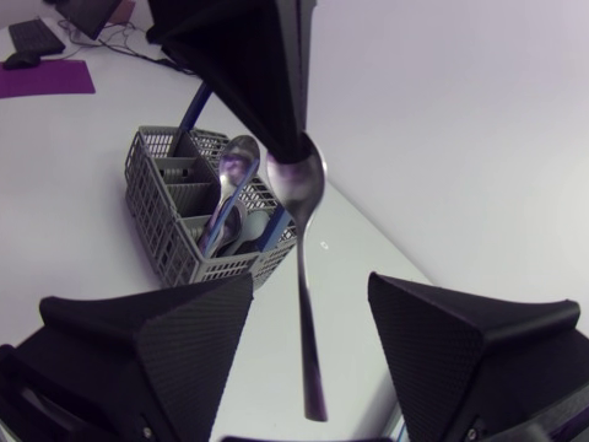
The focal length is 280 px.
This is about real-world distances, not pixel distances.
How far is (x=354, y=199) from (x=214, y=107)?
0.52m

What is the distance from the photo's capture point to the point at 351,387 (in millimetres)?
340

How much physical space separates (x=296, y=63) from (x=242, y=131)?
0.72m

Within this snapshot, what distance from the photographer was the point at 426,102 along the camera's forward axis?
2.094ft

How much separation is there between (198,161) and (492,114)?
2.274ft

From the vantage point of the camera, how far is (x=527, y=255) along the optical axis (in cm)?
56.1

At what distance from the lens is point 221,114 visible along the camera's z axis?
0.78 metres

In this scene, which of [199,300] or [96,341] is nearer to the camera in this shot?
[96,341]

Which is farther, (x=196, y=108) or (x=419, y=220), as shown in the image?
(x=419, y=220)

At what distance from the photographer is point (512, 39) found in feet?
1.46

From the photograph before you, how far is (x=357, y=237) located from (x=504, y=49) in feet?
2.16

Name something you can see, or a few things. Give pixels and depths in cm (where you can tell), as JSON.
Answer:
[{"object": "spoon", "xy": [233, 160], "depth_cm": 27.7}, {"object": "basket", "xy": [198, 210]}]

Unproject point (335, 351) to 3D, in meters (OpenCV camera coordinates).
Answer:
(0.058, 0.195, 0.379)

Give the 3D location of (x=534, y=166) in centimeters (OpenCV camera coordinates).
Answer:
(61.6, -13.4, 51.2)

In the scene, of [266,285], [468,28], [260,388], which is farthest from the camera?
[468,28]

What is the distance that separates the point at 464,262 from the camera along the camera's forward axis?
26.33 inches

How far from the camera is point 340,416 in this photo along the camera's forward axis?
294 mm

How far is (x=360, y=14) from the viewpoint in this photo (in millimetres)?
662
